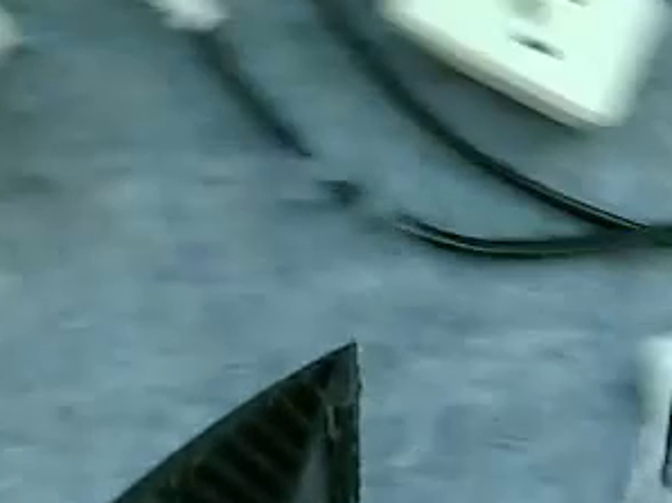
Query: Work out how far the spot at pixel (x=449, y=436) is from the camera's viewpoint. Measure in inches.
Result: 8.8in
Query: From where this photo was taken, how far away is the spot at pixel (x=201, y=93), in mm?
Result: 215mm
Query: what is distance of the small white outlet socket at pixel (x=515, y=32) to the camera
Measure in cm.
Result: 19.2cm
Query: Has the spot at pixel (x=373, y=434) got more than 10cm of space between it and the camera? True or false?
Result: true
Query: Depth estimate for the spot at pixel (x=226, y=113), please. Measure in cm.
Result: 21.5cm
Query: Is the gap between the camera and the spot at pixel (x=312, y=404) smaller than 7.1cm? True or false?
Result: false
